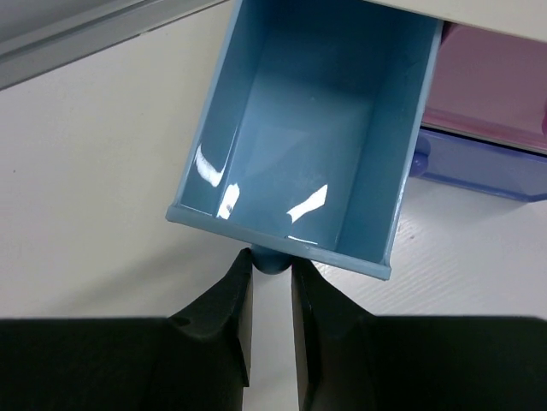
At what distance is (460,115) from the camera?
17.0 centimetres

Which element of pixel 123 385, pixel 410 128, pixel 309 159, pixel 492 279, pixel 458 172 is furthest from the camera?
pixel 492 279

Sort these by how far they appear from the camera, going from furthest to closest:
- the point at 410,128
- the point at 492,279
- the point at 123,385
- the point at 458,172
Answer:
the point at 492,279 > the point at 458,172 > the point at 410,128 > the point at 123,385

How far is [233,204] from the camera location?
0.526ft

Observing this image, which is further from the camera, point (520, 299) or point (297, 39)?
point (520, 299)

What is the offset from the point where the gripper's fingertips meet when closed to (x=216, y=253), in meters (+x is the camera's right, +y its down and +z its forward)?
(-0.044, 0.012, 0.104)

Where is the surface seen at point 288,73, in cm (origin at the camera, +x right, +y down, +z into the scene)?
(0.5, -7.1, 17.5)

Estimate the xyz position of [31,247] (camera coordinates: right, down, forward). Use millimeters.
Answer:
(-186, 28, 249)

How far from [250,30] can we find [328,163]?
70 millimetres

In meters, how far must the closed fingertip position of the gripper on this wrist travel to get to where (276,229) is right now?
0.016

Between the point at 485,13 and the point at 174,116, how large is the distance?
0.726ft

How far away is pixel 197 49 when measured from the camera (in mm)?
280

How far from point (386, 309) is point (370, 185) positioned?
14.2 cm

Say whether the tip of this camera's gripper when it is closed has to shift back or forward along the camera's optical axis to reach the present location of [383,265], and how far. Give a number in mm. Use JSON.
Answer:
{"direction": "back", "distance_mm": 39}

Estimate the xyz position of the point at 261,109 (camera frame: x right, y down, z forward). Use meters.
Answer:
(-0.009, -0.051, 0.172)

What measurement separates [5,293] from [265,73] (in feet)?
0.800

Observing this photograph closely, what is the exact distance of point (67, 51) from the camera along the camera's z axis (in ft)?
0.933

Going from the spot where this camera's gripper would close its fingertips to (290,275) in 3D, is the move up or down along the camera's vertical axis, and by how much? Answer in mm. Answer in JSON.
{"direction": "down", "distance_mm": 27}

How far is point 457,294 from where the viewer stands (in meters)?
0.253

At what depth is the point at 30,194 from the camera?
0.255 m

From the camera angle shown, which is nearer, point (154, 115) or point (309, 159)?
point (309, 159)

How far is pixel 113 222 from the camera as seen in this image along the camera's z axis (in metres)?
0.254

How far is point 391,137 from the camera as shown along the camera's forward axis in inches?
5.32

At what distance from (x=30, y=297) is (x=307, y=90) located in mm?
244

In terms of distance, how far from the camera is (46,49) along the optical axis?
28.5 cm

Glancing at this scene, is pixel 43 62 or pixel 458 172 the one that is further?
pixel 43 62

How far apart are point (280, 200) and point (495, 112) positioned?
0.113 meters
